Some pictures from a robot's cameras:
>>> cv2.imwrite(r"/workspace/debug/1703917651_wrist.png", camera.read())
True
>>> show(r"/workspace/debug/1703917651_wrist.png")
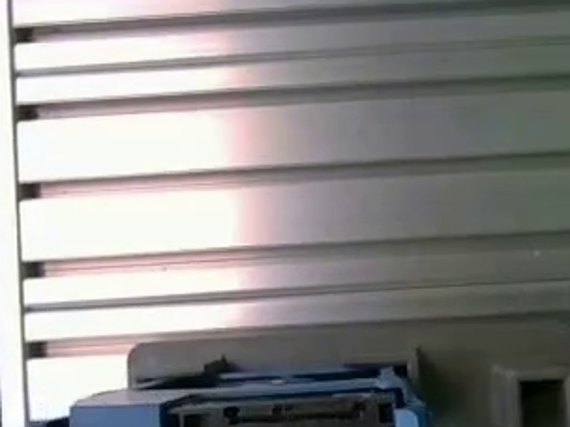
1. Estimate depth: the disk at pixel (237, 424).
21.2 centimetres from the camera.
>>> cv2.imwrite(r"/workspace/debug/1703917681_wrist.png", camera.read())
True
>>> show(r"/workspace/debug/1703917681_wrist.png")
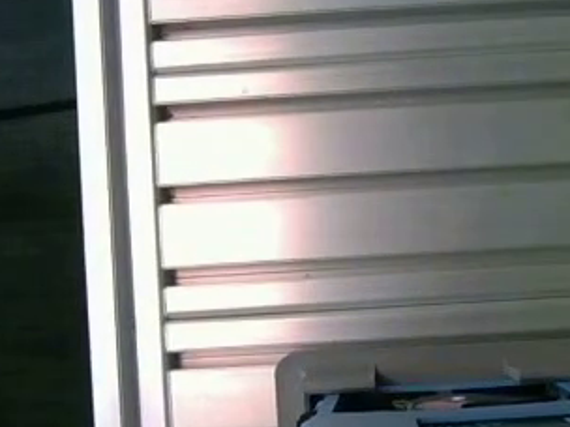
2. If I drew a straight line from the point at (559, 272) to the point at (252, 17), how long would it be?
About 19.3 centimetres, straight-line.
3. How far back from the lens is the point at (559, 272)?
Approximately 34.1 centimetres.
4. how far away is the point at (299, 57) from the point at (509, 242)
Straight line: 13.5 centimetres.
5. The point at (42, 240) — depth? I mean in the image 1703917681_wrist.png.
It's 124.6 centimetres away.
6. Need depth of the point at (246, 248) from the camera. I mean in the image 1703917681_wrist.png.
Looks like 36.2 centimetres.
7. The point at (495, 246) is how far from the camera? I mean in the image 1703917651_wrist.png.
Estimated at 35.9 centimetres.
